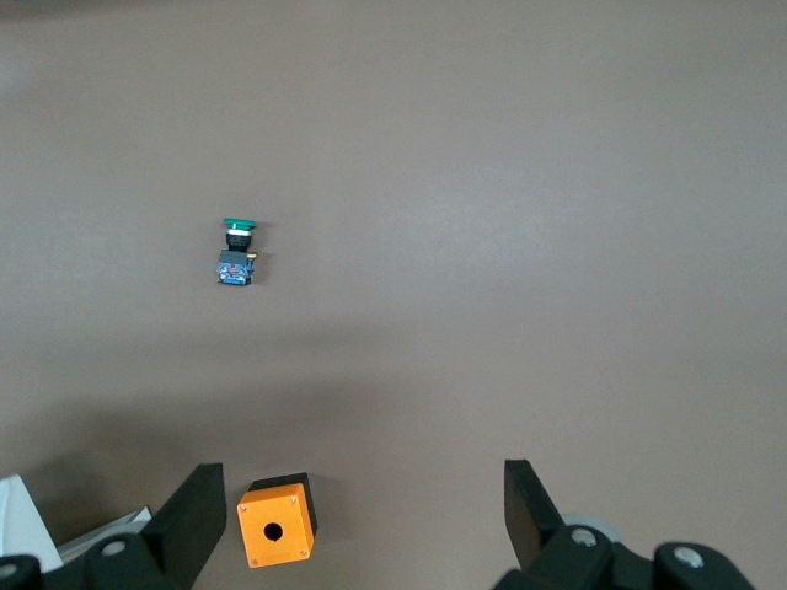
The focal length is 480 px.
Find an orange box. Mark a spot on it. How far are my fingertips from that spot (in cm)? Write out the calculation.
Where the fingertips would meet: at (365, 470), depth ~ 16.4 cm
Orange box: at (277, 516), depth ~ 54.8 cm
Forward = object depth - fingertip depth = 54.8 - 16.4 = 38.4 cm
Right of the fingertips ~ -12.7 cm
Down from the fingertips ~ 19.5 cm
Total distance = sqrt(forward**2 + right**2 + down**2) = sqrt(38.4**2 + (-12.7)**2 + 19.5**2) = 44.9 cm
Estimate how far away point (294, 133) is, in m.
0.580
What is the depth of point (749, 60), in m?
0.574
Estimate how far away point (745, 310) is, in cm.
59.4
